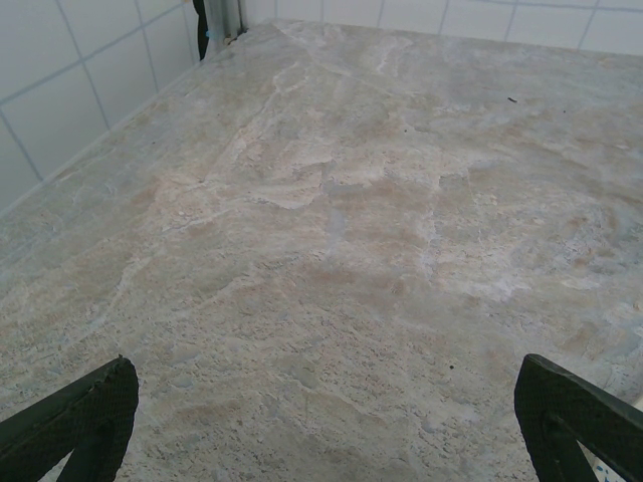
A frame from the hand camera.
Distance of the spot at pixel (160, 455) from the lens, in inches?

5.1 in

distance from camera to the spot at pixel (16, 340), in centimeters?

16.0 cm

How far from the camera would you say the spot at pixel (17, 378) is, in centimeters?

14.9 cm

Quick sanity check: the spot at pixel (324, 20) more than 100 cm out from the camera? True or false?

false

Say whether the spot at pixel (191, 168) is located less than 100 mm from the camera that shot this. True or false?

false

